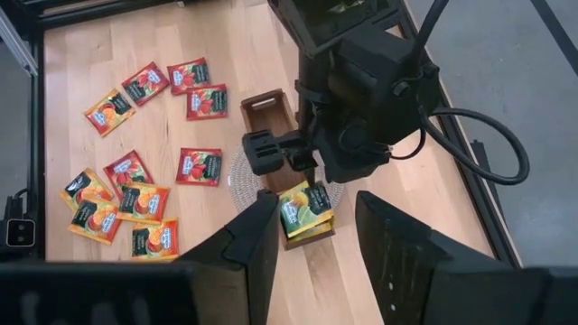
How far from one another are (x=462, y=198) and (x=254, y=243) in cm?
51.0

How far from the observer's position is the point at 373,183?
0.497 metres

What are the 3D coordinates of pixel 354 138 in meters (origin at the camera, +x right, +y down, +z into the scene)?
(0.061, -0.020, 0.268)

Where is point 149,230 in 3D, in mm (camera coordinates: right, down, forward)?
(-230, 117, 489)

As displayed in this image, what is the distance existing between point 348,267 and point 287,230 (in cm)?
12.1

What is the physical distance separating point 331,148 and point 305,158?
0.177 ft

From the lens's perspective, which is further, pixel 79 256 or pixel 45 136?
pixel 45 136

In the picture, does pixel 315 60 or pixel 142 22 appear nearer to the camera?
pixel 315 60

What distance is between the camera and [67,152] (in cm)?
53.7

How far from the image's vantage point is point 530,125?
53.40 inches

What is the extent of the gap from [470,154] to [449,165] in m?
0.036

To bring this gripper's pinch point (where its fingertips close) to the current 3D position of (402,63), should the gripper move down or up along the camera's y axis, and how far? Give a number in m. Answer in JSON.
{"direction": "up", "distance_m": 0.082}

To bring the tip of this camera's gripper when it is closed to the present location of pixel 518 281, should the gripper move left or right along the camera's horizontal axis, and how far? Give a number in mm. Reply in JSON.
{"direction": "right", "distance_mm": 22}

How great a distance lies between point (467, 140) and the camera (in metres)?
0.494

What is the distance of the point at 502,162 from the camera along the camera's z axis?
1311 millimetres

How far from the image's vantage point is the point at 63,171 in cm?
52.7

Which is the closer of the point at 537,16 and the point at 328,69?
the point at 328,69

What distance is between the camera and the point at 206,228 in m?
0.487

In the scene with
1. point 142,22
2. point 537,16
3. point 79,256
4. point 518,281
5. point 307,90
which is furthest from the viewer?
point 537,16

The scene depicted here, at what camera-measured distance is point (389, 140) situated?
234 mm

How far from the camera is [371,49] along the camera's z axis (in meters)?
0.202

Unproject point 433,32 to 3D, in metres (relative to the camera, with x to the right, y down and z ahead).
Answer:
(0.764, -0.667, 1.517)

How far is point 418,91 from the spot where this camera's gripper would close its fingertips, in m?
0.150

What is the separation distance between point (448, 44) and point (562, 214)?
3.052 ft

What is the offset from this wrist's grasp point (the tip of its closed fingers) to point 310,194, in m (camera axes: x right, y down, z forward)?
(0.022, 0.028, 0.301)

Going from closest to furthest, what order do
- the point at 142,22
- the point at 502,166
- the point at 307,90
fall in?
the point at 307,90 < the point at 142,22 < the point at 502,166

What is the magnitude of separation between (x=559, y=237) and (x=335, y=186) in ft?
4.330
